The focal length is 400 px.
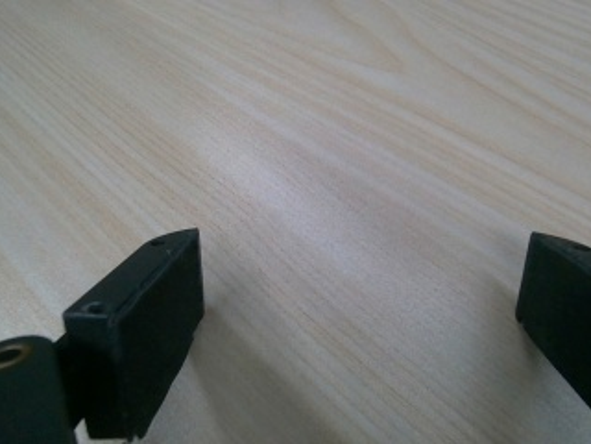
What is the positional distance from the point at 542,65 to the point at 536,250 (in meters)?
0.099

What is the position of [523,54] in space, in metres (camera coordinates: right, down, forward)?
(0.086, -0.063, 0.145)

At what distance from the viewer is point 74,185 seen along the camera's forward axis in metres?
0.126

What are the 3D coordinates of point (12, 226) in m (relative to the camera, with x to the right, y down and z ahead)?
(-0.081, 0.001, 0.120)

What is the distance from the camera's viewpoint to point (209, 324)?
10.3cm

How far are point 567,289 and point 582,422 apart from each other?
0.040 m

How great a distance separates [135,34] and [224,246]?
0.336ft

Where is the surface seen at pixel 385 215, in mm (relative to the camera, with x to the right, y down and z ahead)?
(26, -2, 116)

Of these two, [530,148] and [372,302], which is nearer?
[372,302]

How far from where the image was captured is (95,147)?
0.133 m

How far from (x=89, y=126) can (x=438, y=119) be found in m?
0.117

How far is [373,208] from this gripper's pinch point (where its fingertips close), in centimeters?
1.4

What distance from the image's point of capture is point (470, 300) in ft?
0.335

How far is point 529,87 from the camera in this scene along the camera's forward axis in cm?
13.7

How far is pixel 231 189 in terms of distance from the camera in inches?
4.82

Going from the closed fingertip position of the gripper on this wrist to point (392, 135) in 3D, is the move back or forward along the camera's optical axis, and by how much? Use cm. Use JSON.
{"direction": "forward", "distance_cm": 1.8}

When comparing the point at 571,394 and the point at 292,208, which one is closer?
the point at 571,394

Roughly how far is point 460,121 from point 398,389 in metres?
0.088

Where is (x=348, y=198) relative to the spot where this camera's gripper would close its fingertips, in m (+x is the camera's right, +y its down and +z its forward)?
(0.000, -0.013, 0.007)

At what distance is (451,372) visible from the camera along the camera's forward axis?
0.308ft

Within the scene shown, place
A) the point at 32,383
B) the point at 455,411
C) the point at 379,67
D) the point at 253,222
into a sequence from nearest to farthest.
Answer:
the point at 32,383
the point at 455,411
the point at 253,222
the point at 379,67

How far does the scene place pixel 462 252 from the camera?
0.109 metres

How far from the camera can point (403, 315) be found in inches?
3.99

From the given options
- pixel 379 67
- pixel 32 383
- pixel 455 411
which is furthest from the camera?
pixel 379 67

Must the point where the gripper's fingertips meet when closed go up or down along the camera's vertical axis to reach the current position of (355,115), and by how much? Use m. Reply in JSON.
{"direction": "up", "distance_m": 0.042}

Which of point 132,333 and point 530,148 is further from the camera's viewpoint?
point 530,148

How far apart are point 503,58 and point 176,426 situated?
0.522 ft
